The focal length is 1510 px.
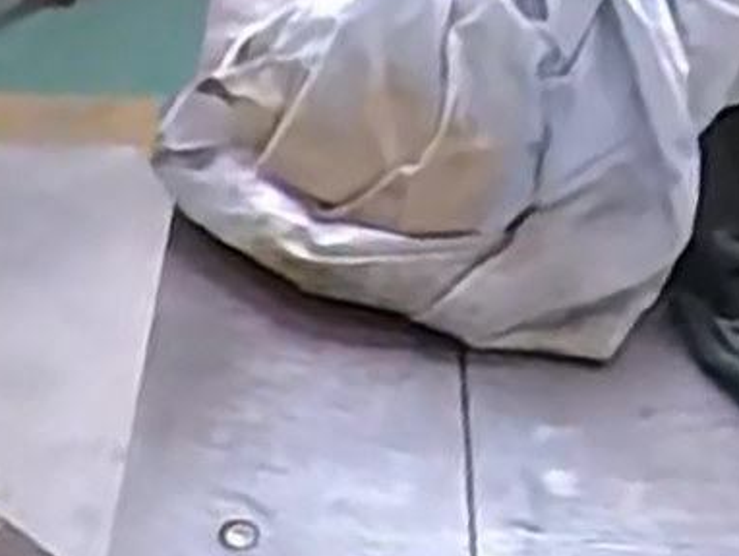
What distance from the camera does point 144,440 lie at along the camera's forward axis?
0.49 metres

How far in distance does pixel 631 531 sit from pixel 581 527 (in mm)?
15

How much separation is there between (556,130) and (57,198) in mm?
1278

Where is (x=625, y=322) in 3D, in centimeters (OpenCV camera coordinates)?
(8.8, 1.5, 51.3)

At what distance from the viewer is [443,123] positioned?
20.90 inches

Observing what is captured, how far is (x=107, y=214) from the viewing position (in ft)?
5.61

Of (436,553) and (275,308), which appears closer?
(436,553)

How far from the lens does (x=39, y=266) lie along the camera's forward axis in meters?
1.77

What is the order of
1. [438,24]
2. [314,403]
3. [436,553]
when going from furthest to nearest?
[438,24] → [314,403] → [436,553]

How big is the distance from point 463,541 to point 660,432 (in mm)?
82

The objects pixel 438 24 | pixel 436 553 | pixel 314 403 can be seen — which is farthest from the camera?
pixel 438 24

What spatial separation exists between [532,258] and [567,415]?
6.0 centimetres

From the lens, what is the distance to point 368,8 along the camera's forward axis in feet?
1.84

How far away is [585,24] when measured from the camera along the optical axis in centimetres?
52.4

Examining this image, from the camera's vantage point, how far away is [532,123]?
0.52 m

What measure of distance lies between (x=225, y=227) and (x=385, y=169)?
0.06m

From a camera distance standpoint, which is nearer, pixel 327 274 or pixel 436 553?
pixel 436 553

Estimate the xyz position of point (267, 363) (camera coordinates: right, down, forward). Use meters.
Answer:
(-0.033, 0.028, 0.505)

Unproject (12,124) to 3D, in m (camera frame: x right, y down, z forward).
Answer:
(-0.405, -0.174, 1.759)

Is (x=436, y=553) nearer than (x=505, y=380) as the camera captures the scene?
Yes

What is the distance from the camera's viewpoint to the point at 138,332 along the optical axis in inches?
69.81

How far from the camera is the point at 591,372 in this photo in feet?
1.65

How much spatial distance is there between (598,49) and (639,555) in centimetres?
18.4
